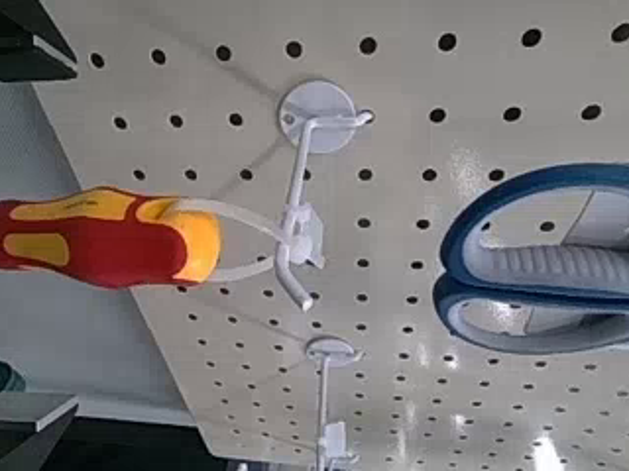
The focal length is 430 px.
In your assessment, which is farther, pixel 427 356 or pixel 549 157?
pixel 427 356

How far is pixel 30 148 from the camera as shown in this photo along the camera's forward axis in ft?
0.835

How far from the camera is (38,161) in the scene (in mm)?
261

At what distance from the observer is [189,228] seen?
119 mm

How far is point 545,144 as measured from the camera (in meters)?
0.185

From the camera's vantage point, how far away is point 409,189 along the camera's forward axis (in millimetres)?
206

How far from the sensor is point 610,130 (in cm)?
17.9

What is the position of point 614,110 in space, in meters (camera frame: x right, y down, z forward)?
(0.116, -0.049, 0.174)

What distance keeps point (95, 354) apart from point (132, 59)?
1.118ft

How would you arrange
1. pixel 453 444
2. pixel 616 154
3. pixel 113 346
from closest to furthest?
pixel 616 154 < pixel 453 444 < pixel 113 346

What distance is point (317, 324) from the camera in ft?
0.921

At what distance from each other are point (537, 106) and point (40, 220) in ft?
0.603

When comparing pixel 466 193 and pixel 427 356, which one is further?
pixel 427 356

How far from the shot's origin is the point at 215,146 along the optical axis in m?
0.200

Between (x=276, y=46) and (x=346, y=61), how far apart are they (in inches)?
1.13

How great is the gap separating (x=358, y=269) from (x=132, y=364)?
294mm

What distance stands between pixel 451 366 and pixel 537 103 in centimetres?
18.7

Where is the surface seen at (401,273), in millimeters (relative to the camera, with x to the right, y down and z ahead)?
(48, 22, 243)

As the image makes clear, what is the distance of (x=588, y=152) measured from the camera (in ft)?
0.610

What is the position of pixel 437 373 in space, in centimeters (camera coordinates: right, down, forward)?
(8.5, 9.7, 30.3)

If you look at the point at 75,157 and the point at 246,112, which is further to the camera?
the point at 75,157

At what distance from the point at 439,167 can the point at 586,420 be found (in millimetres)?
256

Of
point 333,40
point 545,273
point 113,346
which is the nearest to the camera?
point 545,273
